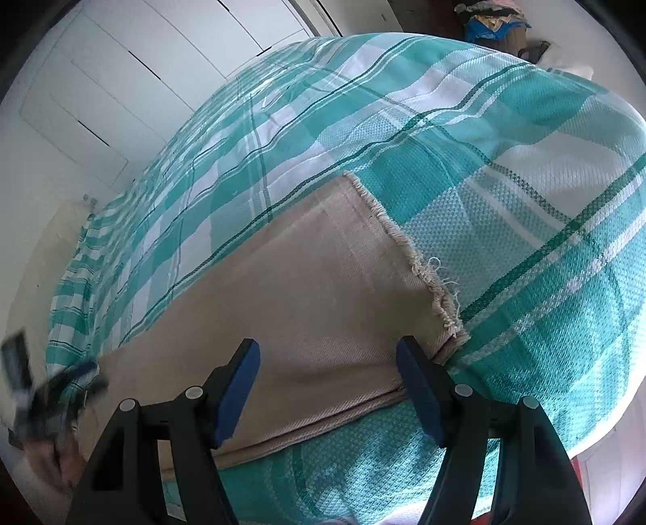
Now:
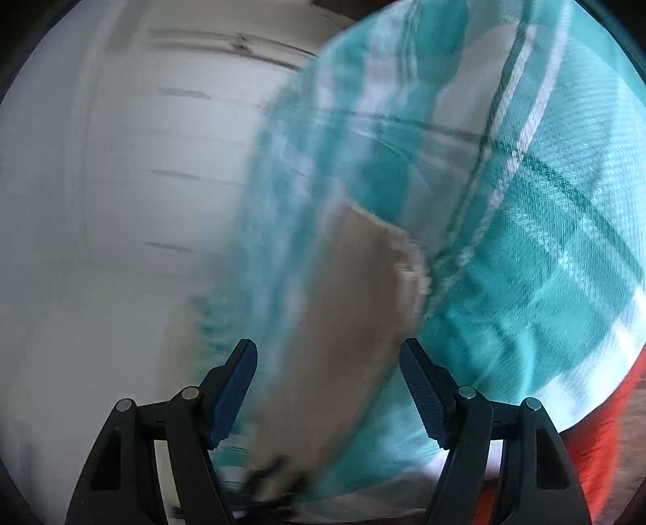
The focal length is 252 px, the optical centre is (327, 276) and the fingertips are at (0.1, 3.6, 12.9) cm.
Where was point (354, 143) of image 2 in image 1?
[369, 120]
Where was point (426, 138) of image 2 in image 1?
[483, 170]
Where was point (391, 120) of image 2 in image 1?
[432, 124]
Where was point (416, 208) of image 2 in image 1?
[440, 229]
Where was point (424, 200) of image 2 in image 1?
[456, 229]
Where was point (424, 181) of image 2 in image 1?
[463, 208]
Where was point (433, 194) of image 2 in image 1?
[474, 231]
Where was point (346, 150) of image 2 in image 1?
[353, 122]
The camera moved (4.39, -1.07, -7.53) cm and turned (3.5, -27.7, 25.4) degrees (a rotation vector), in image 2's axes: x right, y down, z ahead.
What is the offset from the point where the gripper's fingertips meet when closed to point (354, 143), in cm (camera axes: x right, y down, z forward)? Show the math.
In image 1: (369, 120)
Lens distortion: too large to triangulate
Estimated depth ≈ 28.4 cm
Right of the camera ≈ 3.4 cm
Down from the camera ≈ -16.9 cm
Offset = (right, down, depth) - fingertips = (3.4, -16.9, 28.4) - (0.1, 3.6, 12.9) = (3.3, -20.5, 15.5) cm
Between the fingers? no
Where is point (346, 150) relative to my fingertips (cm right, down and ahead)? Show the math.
In image 1: (353, 122)
Lens distortion: too large to triangulate
Estimated depth ≈ 30.2 cm
Right of the camera ≈ 2.5 cm
Down from the camera ≈ -16.7 cm
Offset = (right, down, depth) - fingertips = (2.5, -16.7, 30.2) - (0.1, 3.6, 12.9) = (2.4, -20.3, 17.3) cm
Between the fingers? no
